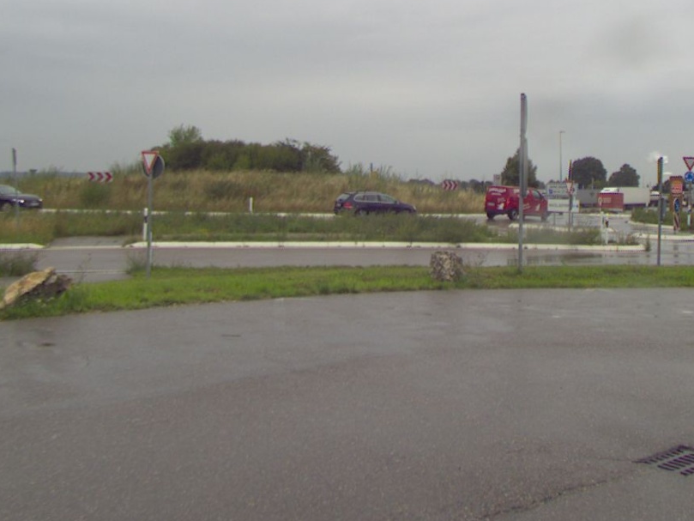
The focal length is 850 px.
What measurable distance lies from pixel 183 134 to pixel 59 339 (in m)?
63.7

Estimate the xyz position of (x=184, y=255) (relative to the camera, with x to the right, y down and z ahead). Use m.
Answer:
(-5.11, -0.18, 27.06)

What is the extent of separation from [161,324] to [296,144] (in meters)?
59.2

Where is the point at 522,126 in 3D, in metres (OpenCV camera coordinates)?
(2.79, -2.05, 13.33)

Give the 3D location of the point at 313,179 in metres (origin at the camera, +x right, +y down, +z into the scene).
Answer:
(-2.27, -5.37, 58.22)

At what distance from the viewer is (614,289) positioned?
11785 mm

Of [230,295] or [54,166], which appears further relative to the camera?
[54,166]

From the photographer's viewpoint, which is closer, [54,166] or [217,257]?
[217,257]

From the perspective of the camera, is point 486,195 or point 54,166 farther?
point 54,166

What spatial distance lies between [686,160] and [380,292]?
131ft

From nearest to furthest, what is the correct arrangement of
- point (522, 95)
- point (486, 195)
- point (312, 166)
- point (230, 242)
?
point (522, 95), point (230, 242), point (486, 195), point (312, 166)

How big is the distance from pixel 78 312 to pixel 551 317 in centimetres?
516

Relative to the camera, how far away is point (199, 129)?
7306 centimetres

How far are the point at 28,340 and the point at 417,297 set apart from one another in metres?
4.53

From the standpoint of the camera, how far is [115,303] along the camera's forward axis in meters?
9.87

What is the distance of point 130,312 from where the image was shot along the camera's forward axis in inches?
373

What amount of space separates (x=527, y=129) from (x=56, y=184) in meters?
42.0

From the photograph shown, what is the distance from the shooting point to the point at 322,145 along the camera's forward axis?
66.1 m

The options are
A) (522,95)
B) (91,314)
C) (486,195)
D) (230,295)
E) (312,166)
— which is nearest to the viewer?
(91,314)

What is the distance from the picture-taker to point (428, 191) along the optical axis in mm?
53434

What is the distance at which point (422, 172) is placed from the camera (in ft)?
199

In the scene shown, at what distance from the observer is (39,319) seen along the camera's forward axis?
906cm

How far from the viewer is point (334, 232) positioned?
31700 mm
